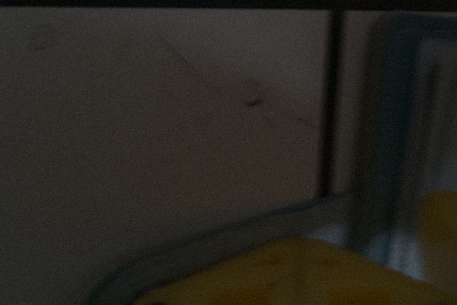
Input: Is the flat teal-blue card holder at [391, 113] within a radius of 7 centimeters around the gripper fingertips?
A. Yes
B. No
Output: A.
